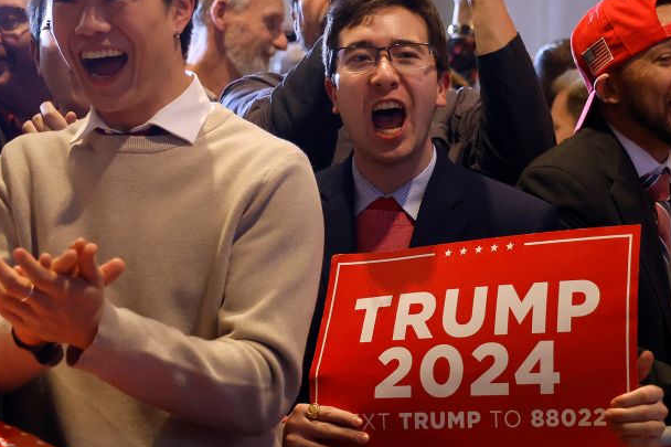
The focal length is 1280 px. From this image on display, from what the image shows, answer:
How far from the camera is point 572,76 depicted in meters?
4.49

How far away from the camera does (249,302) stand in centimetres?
160

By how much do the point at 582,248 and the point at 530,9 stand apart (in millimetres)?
10745

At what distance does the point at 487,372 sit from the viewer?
1814 millimetres

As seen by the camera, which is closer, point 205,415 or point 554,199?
point 205,415

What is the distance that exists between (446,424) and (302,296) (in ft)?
1.10

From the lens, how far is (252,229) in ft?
5.31

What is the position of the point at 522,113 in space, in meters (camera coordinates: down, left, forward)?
(-0.24, -0.40, 2.69)

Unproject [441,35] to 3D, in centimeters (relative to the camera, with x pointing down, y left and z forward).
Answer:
(-34, -19, 229)

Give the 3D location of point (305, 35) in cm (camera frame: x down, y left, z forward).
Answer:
(-49, 8, 333)

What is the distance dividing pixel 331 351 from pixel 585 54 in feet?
3.28

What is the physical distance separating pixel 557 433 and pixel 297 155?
536 mm

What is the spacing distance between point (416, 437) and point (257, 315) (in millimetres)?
386

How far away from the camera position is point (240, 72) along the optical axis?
3789 millimetres

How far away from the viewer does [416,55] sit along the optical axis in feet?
7.24

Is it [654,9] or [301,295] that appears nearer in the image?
[301,295]

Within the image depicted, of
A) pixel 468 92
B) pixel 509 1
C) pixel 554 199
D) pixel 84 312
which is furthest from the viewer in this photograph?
pixel 509 1

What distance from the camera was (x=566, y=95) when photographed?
4.15 meters

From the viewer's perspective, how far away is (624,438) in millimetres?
1746

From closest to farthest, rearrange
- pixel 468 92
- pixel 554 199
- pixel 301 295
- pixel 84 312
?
1. pixel 84 312
2. pixel 301 295
3. pixel 554 199
4. pixel 468 92

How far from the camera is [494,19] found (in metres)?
2.67

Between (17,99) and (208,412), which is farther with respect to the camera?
(17,99)

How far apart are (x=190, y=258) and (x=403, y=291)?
41 cm
